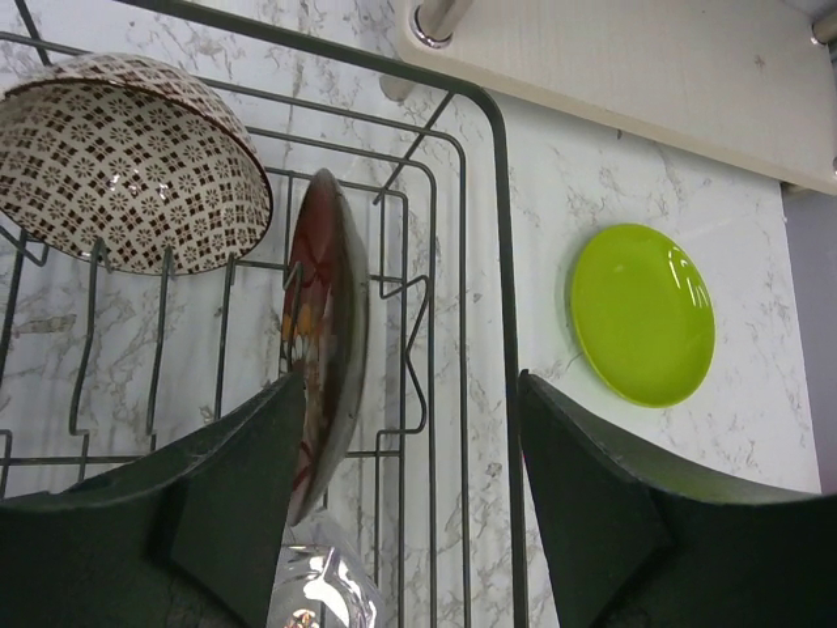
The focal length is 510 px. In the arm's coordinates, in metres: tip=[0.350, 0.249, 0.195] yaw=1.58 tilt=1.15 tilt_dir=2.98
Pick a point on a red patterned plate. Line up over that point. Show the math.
Red patterned plate: at (327, 343)
Spot straight below the gripper: (358, 402)
Gap right in the image ~ -0.014 m
Gap up in the image ~ 0.023 m
Image right, in the arm's axes = (cos(yaw), sin(yaw)) = (cos(1.58), sin(1.58)) = (-0.009, 1.000)
Image up, in the arm's axes = (-sin(yaw), cos(yaw)) = (-1.000, -0.009)
Move = gap right * image right + gap up * image up = -0.014 * (-0.009, 1.000) + 0.023 * (-1.000, -0.009) = (-0.023, -0.014) m
Goal = tip + move = (0.350, 0.249) + (-0.023, -0.014) = (0.327, 0.235) m
Length of the move = sqrt((-0.023)**2 + (-0.014)**2) = 0.027 m
Already lined up (within 0.02 m)? 0.027 >= 0.02, so no
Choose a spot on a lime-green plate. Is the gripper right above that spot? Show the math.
Lime-green plate: at (644, 321)
Spot straight below the gripper: (358, 402)
Gap right in the image ~ 0.271 m
Gap up in the image ~ 0.083 m
Image right, in the arm's axes = (cos(yaw), sin(yaw)) = (cos(1.58), sin(1.58)) = (-0.009, 1.000)
Image up, in the arm's axes = (-sin(yaw), cos(yaw)) = (-1.000, -0.009)
Move = gap right * image right + gap up * image up = 0.271 * (-0.009, 1.000) + 0.083 * (-1.000, -0.009) = (-0.085, 0.270) m
Goal = tip + move = (0.350, 0.249) + (-0.085, 0.270) = (0.265, 0.519) m
Length of the move = sqrt((-0.085)**2 + 0.270**2) = 0.283 m
Lined up (within 0.02 m)? 0.283 >= 0.02, so no
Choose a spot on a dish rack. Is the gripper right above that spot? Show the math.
Dish rack: at (406, 275)
Spot straight below the gripper: (358, 402)
Gap right in the image ~ 0.059 m
Gap up in the image ~ 0.095 m
Image right, in the arm's axes = (cos(yaw), sin(yaw)) = (cos(1.58), sin(1.58)) = (-0.009, 1.000)
Image up, in the arm's axes = (-sin(yaw), cos(yaw)) = (-1.000, -0.009)
Move = gap right * image right + gap up * image up = 0.059 * (-0.009, 1.000) + 0.095 * (-1.000, -0.009) = (-0.096, 0.058) m
Goal = tip + move = (0.350, 0.249) + (-0.096, 0.058) = (0.254, 0.307) m
Length of the move = sqrt((-0.096)**2 + 0.058**2) = 0.112 m
Lined up (within 0.02 m)? 0.112 >= 0.02, so no
